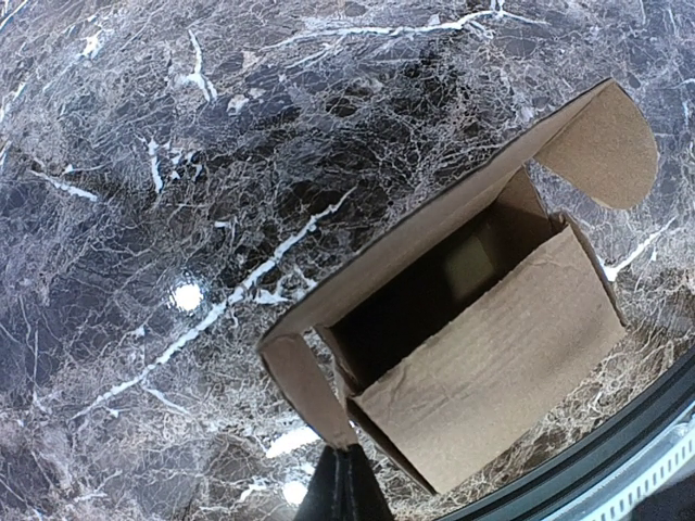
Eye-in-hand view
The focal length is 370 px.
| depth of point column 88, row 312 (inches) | 9.0 |
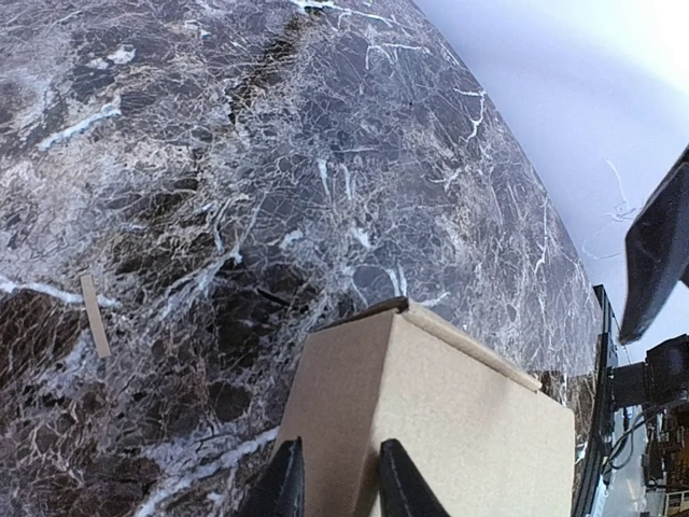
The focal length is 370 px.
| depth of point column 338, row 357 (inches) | 5.0 |
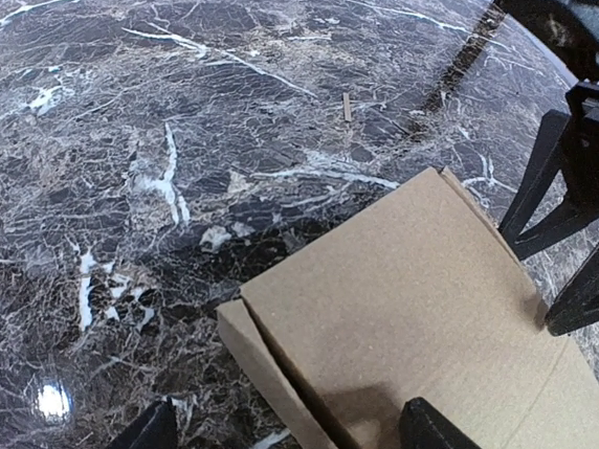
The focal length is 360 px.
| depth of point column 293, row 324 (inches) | 4.1 |
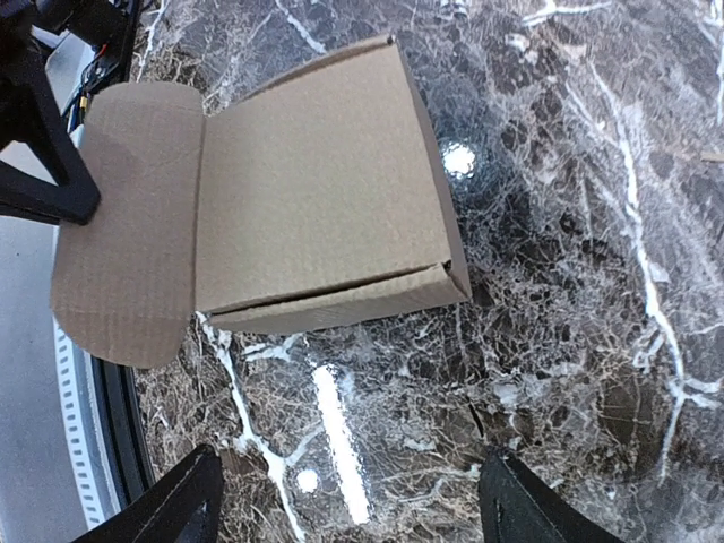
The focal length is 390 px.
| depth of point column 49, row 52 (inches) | 19.9 |
